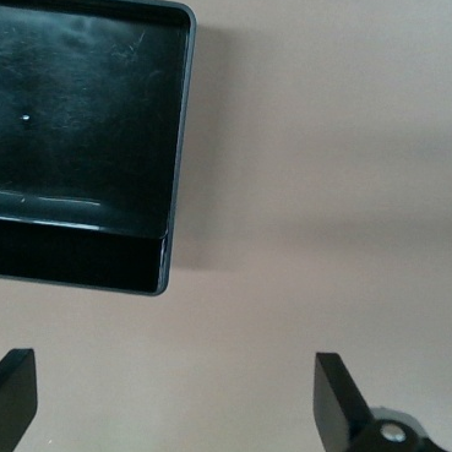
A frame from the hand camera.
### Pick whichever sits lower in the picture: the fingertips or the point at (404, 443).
The point at (404, 443).

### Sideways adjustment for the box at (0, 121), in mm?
196 mm to the left.

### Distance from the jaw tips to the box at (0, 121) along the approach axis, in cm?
About 32.2 cm.

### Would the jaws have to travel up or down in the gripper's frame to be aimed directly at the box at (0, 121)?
Up.

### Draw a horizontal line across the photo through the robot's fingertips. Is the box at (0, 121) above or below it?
Above.

